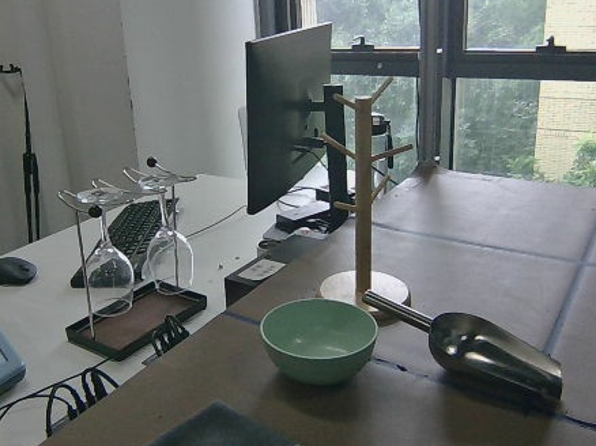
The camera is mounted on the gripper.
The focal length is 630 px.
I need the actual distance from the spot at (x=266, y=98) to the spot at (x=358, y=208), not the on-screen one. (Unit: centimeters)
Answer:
In the real scene, the spot at (x=266, y=98) and the spot at (x=358, y=208) are separated by 47.0 cm, point to point.
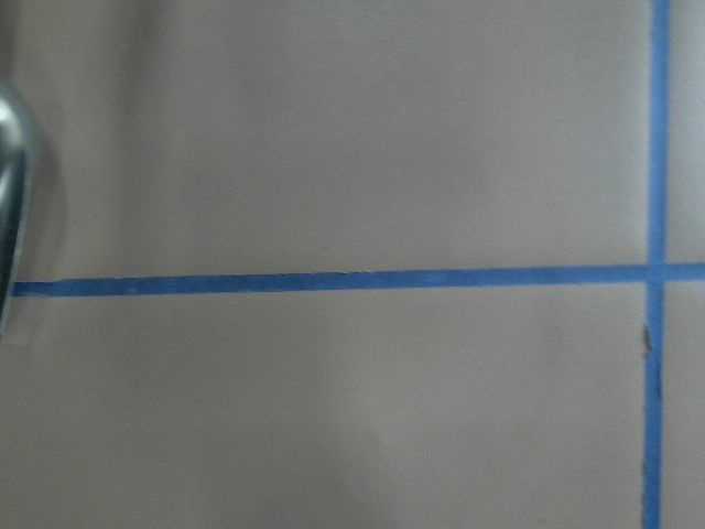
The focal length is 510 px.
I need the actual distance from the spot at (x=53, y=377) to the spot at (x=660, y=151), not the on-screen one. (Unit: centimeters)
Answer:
In the real scene, the spot at (x=53, y=377) and the spot at (x=660, y=151) are separated by 35.7 cm, point to point.
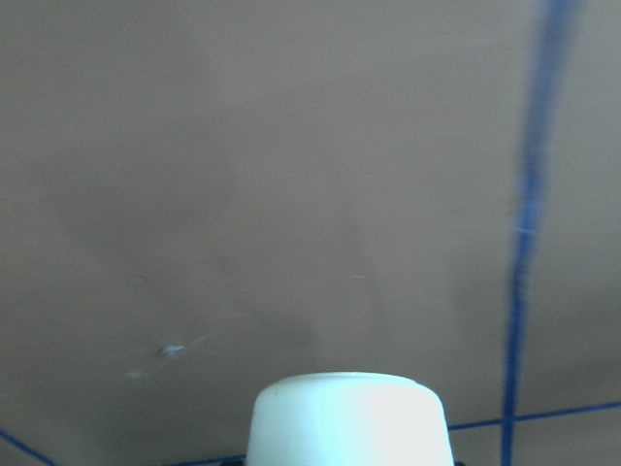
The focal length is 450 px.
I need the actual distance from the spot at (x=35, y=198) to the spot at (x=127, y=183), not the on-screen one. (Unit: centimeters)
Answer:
In the real scene, the spot at (x=35, y=198) and the spot at (x=127, y=183) are separated by 4.4 cm, point to point.
